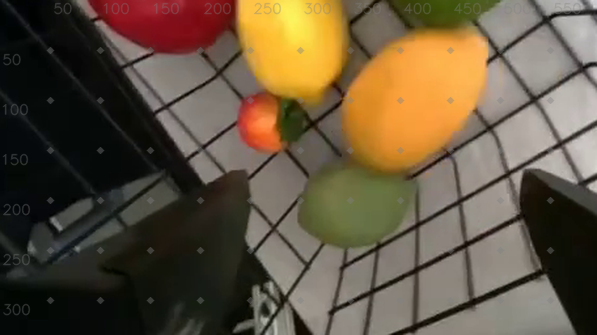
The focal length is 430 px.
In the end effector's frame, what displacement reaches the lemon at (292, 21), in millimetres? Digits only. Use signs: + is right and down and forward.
-34, -31, +88
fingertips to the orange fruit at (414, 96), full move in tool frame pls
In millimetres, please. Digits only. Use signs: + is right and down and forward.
+16, -4, +68
